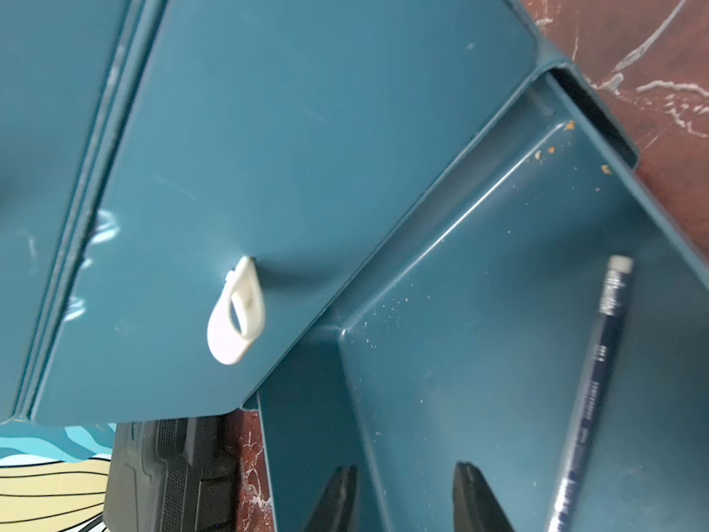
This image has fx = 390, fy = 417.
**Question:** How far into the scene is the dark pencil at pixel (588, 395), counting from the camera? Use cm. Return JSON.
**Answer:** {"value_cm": 13.3}

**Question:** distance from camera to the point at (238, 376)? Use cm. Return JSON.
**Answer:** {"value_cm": 16.7}

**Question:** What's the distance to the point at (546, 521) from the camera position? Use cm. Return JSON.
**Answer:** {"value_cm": 14.0}

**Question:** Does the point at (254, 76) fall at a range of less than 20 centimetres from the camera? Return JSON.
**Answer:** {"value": true}

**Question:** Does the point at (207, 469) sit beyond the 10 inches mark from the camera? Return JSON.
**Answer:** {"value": true}

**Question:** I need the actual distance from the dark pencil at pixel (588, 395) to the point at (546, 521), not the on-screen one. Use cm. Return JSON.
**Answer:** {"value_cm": 4.8}

